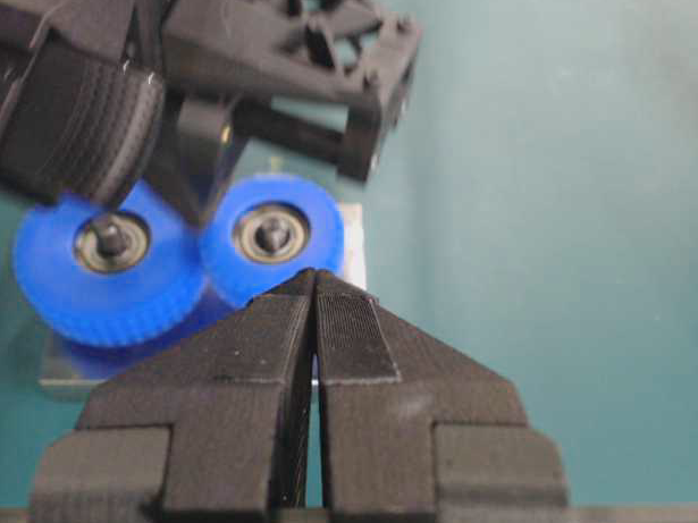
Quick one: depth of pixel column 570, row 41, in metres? 0.494 m
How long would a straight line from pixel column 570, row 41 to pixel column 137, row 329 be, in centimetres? 35.4 cm
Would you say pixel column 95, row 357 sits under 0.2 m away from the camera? nope
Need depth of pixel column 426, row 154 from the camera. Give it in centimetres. 43.6 cm
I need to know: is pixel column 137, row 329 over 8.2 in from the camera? yep
